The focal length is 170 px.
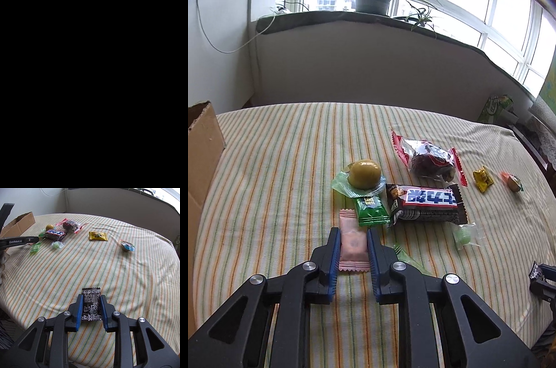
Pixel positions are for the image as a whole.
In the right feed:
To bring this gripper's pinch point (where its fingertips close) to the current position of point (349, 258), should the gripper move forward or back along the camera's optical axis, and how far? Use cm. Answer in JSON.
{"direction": "back", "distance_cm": 1.8}

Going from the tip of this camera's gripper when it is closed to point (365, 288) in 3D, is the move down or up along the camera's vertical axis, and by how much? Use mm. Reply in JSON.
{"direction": "down", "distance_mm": 31}

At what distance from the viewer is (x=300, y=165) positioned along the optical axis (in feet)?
0.51

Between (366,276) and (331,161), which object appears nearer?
(366,276)

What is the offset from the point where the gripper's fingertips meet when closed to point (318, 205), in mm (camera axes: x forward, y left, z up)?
(6, 29, 20)

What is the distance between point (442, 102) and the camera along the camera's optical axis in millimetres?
705

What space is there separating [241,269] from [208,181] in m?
0.10

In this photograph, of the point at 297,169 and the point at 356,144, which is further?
the point at 356,144

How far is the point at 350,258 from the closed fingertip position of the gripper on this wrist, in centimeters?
2.2

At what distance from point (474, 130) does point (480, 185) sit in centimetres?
15.7

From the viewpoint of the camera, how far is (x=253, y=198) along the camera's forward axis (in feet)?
0.41

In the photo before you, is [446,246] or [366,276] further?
[446,246]

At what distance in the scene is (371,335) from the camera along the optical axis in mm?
80

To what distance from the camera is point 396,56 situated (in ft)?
1.70

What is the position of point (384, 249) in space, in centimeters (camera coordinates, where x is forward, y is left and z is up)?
(9.5, -0.8, -3.7)

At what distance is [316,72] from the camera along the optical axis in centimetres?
52.1

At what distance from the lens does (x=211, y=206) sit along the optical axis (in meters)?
0.11

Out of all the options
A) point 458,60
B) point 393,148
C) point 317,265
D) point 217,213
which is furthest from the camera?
point 458,60

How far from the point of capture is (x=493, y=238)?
14.7cm

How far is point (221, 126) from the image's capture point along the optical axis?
0.17 meters

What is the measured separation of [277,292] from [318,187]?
100 millimetres

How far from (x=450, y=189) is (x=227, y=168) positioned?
0.744ft

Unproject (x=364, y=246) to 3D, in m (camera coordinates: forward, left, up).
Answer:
(0.117, 0.005, -0.044)

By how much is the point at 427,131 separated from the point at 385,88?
48.7 cm

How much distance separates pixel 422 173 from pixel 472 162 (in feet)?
0.36

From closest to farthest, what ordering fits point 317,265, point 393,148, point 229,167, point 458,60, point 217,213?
point 317,265
point 217,213
point 229,167
point 393,148
point 458,60

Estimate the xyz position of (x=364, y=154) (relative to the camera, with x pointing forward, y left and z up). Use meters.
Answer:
(0.182, 0.008, 0.032)
